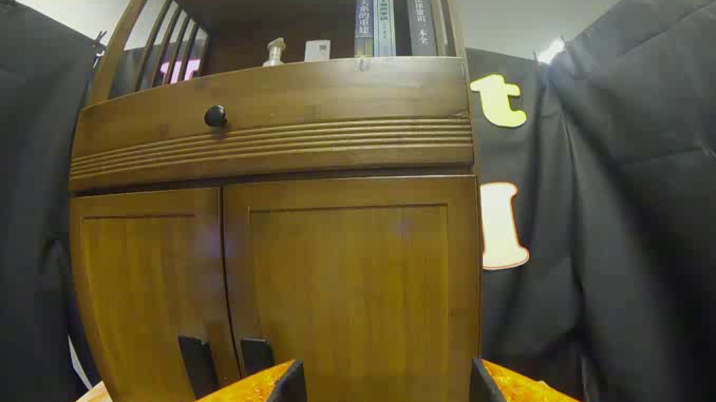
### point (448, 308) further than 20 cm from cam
yes

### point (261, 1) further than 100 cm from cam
no

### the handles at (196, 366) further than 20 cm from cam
yes

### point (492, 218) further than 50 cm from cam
yes

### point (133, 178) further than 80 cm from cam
no

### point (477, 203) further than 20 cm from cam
yes

